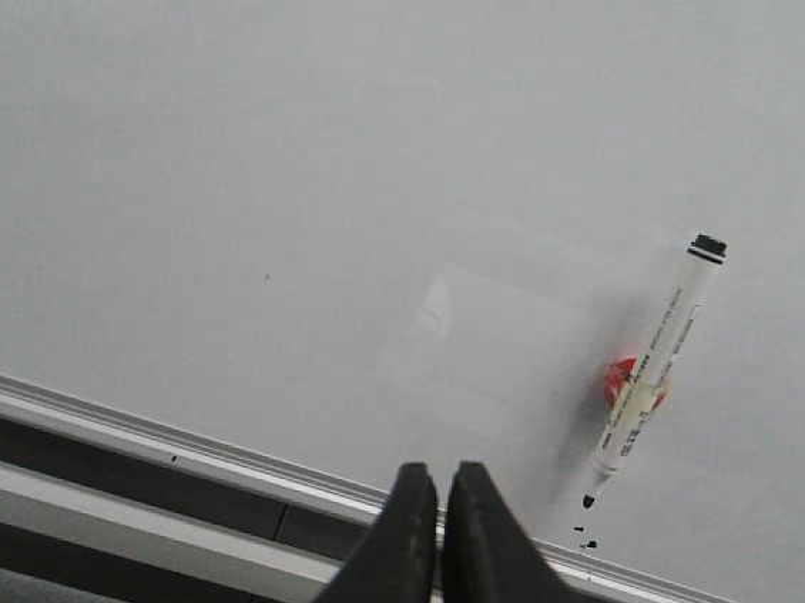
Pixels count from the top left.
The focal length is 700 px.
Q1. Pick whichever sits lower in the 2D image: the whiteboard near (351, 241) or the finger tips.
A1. The finger tips.

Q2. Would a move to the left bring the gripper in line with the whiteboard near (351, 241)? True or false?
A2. True.

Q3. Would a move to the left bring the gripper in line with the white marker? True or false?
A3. False.

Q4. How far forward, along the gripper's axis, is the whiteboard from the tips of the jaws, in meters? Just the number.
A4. 0.202

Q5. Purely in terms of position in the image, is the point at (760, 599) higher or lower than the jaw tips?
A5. Lower.

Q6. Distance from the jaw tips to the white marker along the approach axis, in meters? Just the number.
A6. 0.179

